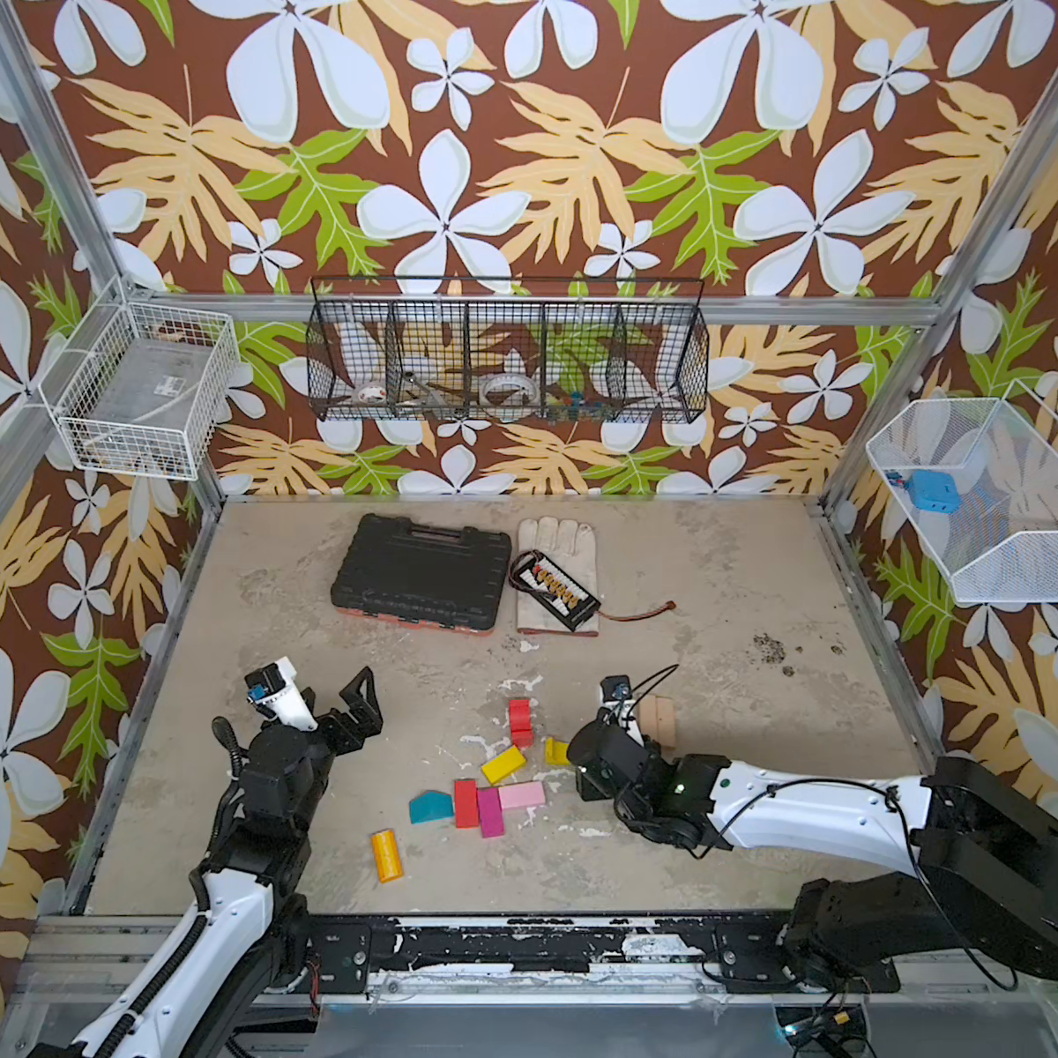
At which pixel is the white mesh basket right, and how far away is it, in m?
(1013, 509), 0.829 m
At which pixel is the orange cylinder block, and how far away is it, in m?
(388, 853), 0.820 m
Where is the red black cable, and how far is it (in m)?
(671, 606), 1.067 m
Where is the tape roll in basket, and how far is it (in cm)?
(504, 388), 100.1 cm
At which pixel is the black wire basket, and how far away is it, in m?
(582, 349), 0.985 m
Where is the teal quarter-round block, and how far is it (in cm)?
(429, 805), 84.9 cm
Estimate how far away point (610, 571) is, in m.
1.110
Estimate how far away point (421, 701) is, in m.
0.977
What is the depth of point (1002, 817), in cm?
45.2
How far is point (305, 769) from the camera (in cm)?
65.6
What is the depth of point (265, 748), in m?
0.643
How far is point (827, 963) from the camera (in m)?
0.650
